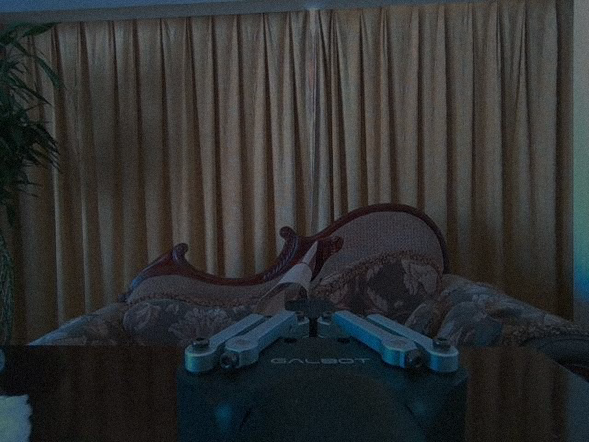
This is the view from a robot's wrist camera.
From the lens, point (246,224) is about 2.42 meters away.
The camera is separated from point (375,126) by 2.38 meters.
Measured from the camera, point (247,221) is 2.42 meters away.
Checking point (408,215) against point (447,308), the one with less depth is point (447,308).
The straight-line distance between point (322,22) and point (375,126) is 0.77 meters.
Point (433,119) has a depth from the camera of 2.36 meters.
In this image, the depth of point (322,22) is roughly 2.36 meters.
